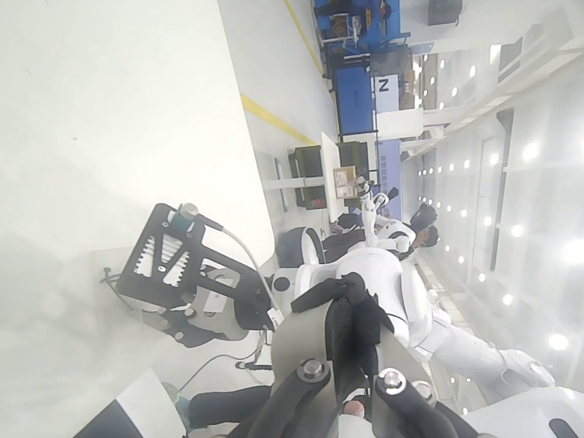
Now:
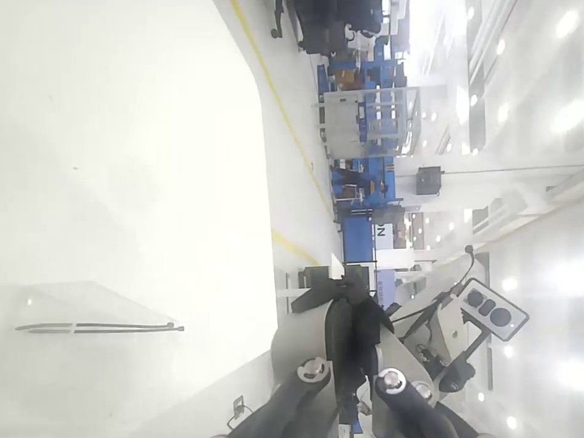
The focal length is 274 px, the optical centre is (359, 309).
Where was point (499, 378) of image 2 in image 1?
[502, 259]
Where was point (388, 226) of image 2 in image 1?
[393, 78]
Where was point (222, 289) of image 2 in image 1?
[214, 213]
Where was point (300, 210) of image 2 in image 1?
[280, 67]
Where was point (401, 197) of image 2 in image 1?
[408, 31]
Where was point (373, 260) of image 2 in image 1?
[374, 129]
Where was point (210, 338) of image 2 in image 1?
hidden
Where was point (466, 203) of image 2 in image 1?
[494, 34]
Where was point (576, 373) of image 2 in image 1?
[580, 250]
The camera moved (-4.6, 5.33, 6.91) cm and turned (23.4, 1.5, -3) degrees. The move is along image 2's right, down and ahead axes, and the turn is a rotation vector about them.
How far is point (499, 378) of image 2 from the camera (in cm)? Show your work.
Match in image 1: (502, 259)
Lens distortion: small
Without the rotation = (502, 259) rotated by (-23.4, -1.5, 3) degrees = (494, 380)
Parallax in x = 494 - 499 = -5 px, too small to triangulate
Estimated depth: about 590.6 cm
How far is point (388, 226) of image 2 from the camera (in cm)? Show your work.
Match in image 1: (393, 78)
Lens distortion: small
Without the rotation = (393, 78) rotated by (-23.4, -1.5, 3) degrees = (387, 228)
Parallax in y = 228 - 226 = 2 px, too small to triangulate
Estimated depth: about 643.6 cm
